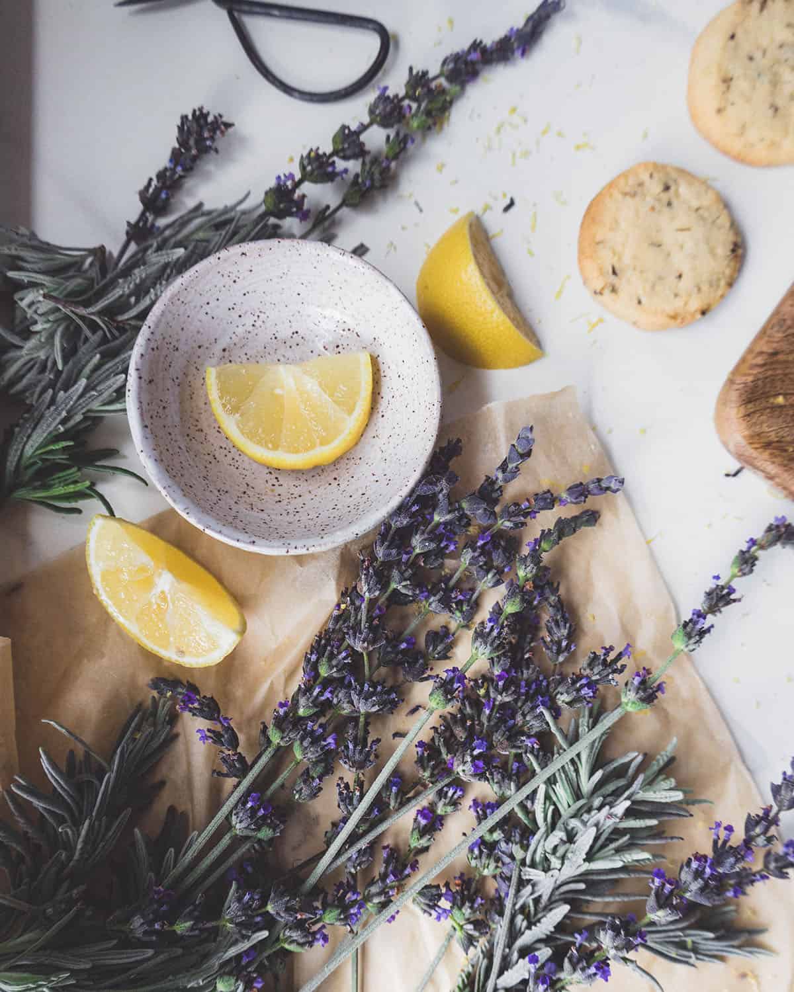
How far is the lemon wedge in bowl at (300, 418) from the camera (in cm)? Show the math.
Edge pixels: (208, 400), (375, 384)
Real size ≈ 5.9 cm
Size in the image = √((375 - 208)² + (400 - 384)²) = 168 px
Focal length ≈ 1240 px
Distance = focal length × real size / size in the image = 1240 × 5.9 / 168 = 43.5 cm
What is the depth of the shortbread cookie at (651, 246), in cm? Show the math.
Edge pixels: (658, 162), (658, 331)
Real size ≈ 6.2 cm
Size in the image = 331 - 162 = 169 px
Distance = focal length × real size / size in the image = 1240 × 6.2 / 169 = 45.5 cm
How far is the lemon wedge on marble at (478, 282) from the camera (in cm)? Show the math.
Edge pixels: (455, 222), (523, 366)
Real size ≈ 5.8 cm
Size in the image = √((523 - 455)² + (366 - 222)²) = 159 px
Distance = focal length × real size / size in the image = 1240 × 5.8 / 159 = 45.2 cm
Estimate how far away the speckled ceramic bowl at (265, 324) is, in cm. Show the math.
Edge pixels: (283, 239), (283, 556)
Real size ≈ 11.3 cm
Size in the image = 556 - 239 = 317 px
Distance = focal length × real size / size in the image = 1240 × 11.3 / 317 = 44.2 cm
